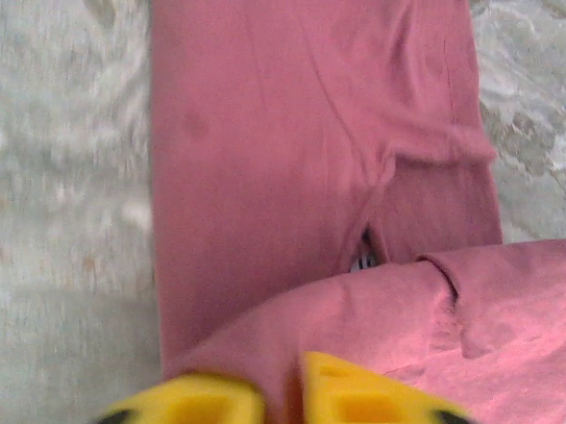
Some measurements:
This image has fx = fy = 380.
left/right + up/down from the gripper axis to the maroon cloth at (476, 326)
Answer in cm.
right by 7.2, then down by 2.0
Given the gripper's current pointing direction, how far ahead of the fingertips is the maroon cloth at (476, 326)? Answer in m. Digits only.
0.043
